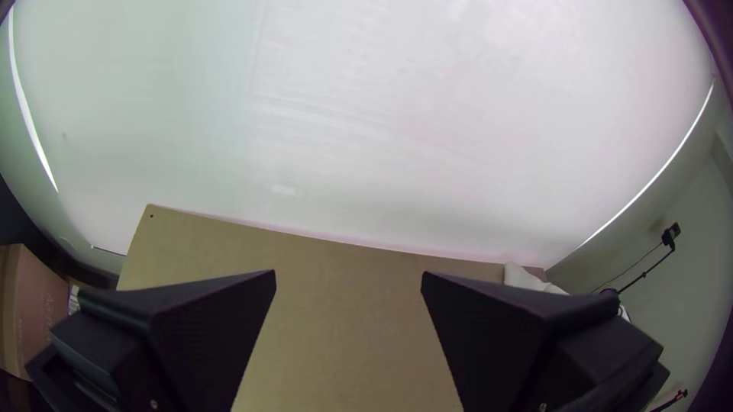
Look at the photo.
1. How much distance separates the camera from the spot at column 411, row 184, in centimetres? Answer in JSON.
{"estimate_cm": 46.4}
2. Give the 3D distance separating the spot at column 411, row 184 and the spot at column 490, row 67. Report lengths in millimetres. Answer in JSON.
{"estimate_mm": 248}
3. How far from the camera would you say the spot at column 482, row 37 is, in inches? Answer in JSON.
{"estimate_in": 9.8}
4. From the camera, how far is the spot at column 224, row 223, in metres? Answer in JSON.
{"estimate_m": 0.484}
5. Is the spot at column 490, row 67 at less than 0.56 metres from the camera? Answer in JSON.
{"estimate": true}
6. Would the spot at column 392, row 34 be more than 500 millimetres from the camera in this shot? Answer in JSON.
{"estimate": false}
